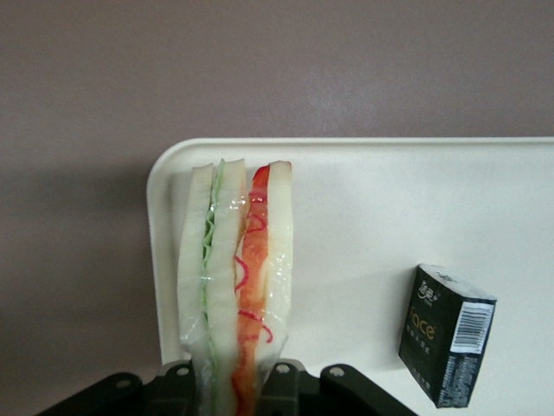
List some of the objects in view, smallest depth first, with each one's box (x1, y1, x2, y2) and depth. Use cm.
1. small black box: [399, 264, 497, 408]; 20.4 cm
2. white tray: [147, 138, 554, 416]; 23.5 cm

